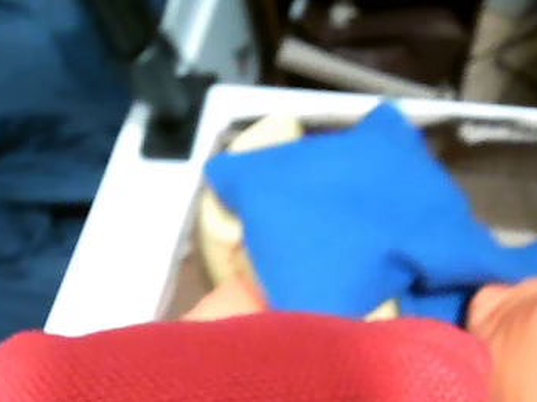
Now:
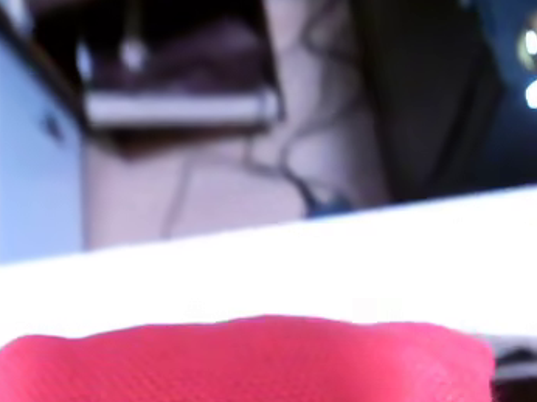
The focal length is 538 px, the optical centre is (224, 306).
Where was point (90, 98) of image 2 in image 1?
[287, 41]
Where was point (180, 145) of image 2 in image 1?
hidden
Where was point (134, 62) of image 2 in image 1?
[340, 20]
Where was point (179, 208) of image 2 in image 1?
hidden
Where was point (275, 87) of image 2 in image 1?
[456, 88]
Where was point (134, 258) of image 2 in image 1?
[366, 106]
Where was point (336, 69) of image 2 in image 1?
[517, 90]
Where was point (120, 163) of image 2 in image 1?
hidden
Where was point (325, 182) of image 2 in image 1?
hidden
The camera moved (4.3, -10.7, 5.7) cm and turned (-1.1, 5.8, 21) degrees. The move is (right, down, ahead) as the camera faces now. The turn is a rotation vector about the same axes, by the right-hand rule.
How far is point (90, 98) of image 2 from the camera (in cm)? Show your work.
In image 1: (287, 41)
Lens distortion: small
With the camera's turn undone = (287, 41) rotated by (1.1, -5.8, -21) degrees = (132, 32)
Disparity in y = 32 - 98 = -66 px
Pixels from centre = 32 - 306 = -274 px
Depth = (focal length × move down - pixels from centre × move ahead) / disparity = (538 × (-10.7) - (-274) × 5.7) / (-66) = (-5756.6 - (-1561.8)) / (-66) = -4194.8 / (-66) = 63.6 cm
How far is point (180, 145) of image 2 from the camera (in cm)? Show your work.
In image 1: hidden, so can't triangulate
Depth by eye ≈ 75.0 cm
